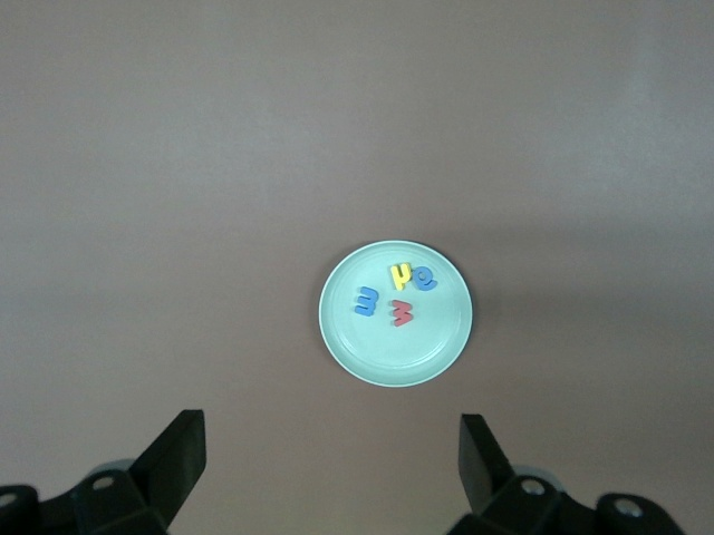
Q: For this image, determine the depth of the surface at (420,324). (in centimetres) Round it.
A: 58 centimetres
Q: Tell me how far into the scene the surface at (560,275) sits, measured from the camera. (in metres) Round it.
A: 0.56 metres
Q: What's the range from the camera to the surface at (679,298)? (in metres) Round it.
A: 0.56 metres
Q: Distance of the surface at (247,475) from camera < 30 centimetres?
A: no
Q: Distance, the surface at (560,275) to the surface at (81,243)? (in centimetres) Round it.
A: 65 centimetres
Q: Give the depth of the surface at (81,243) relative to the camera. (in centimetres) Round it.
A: 59 centimetres
